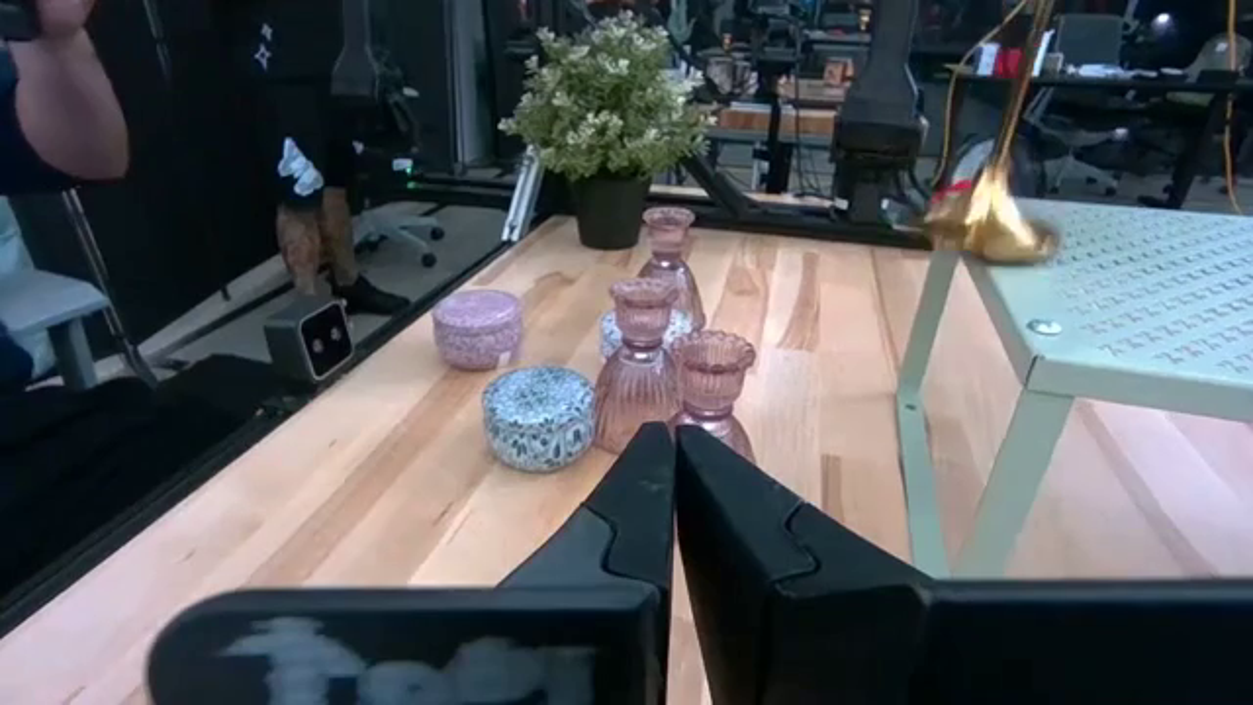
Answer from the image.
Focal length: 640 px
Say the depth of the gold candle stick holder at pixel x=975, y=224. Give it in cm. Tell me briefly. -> Somewhere near 27.0cm.
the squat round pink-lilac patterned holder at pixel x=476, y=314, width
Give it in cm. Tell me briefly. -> Something like 5.8cm.
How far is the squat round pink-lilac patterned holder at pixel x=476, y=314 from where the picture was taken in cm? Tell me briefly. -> About 43.9cm from the camera.
